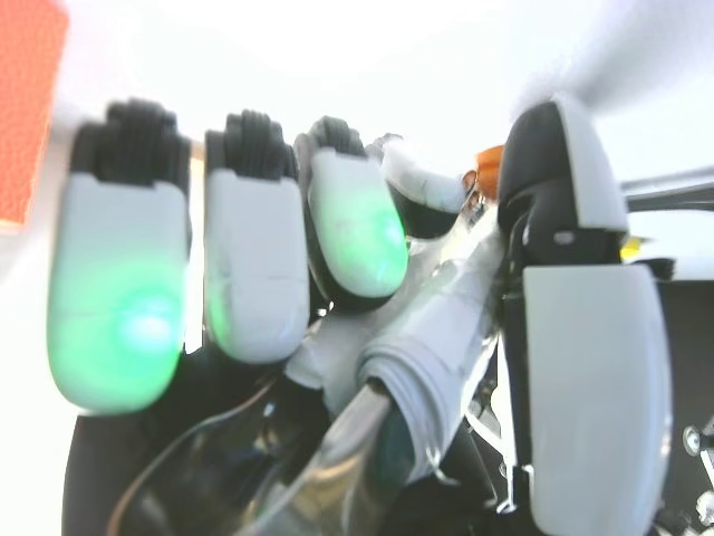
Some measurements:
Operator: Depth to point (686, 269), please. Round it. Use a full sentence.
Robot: The estimated depth of point (686, 269) from the camera is 19 inches.
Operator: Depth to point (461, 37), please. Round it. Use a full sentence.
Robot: The estimated depth of point (461, 37) from the camera is 6 inches.
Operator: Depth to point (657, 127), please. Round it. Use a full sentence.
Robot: The estimated depth of point (657, 127) from the camera is 7 inches.
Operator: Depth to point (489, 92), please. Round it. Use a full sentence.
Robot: The estimated depth of point (489, 92) from the camera is 7 inches.
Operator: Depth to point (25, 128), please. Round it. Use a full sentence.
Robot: The estimated depth of point (25, 128) from the camera is 5 inches.
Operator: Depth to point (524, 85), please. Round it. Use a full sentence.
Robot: The estimated depth of point (524, 85) from the camera is 7 inches.
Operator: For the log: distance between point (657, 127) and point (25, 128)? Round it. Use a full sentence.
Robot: The Euclidean distance from point (657, 127) to point (25, 128) measures 12 inches.
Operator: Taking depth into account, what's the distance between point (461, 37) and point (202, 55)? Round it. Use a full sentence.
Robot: Measured in 3D, the distance from point (461, 37) to point (202, 55) is 5 inches.
